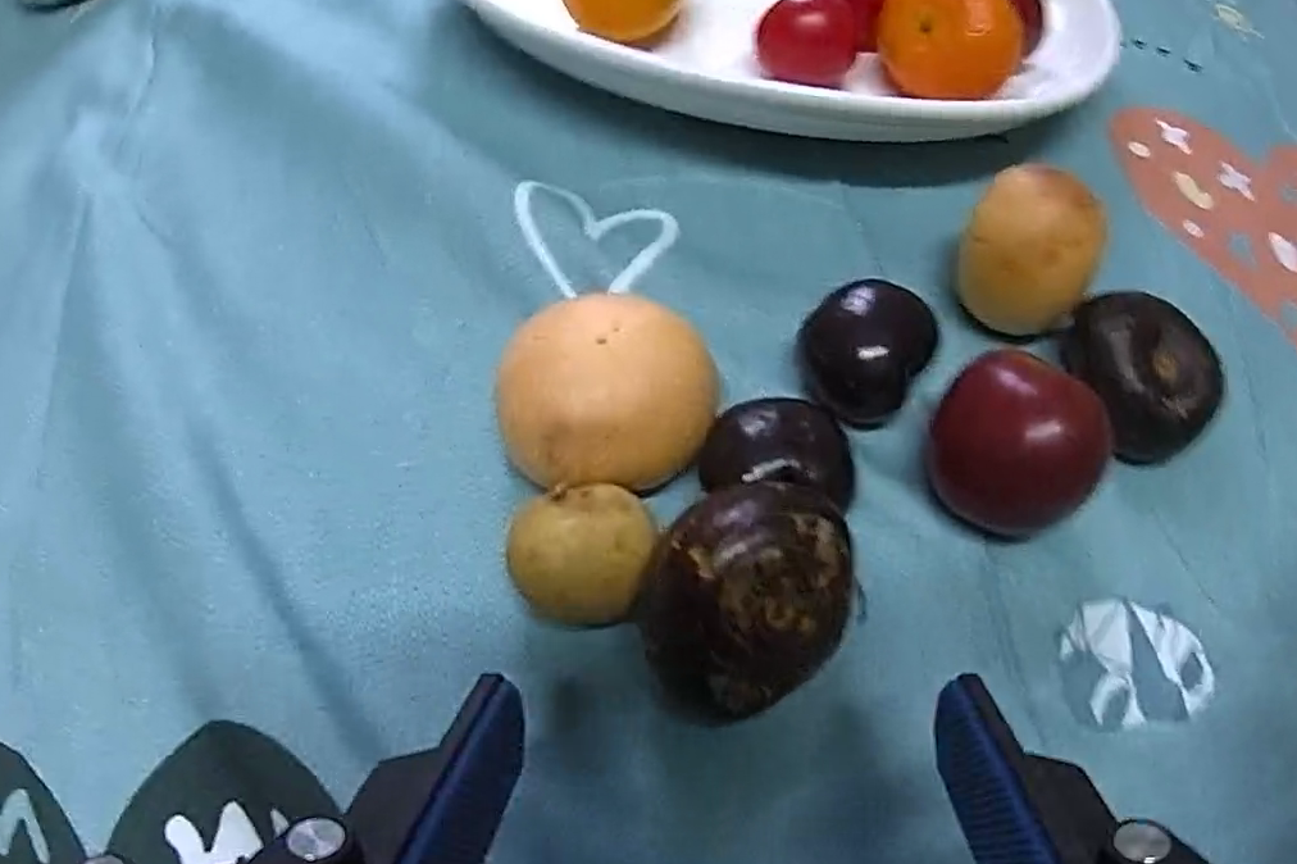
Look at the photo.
Between the red plum and the speckled dark fruit at (747, 599), the greater distance from the camera belongs to the red plum.
Between the dark round fruit at (1145, 374) and the big yellow fruit at (606, 396), the greater distance from the camera belongs to the dark round fruit.
The vector from the red plum at (1016, 441) to the speckled dark fruit at (747, 599) has a length of 2.5 inches.
A gripper closing on the speckled dark fruit at (747, 599) needs an opening of about 1.6 inches.
The distance from the teal printed cloth at (215, 374) to the tan fruit at (1029, 249) is 7.7 inches.
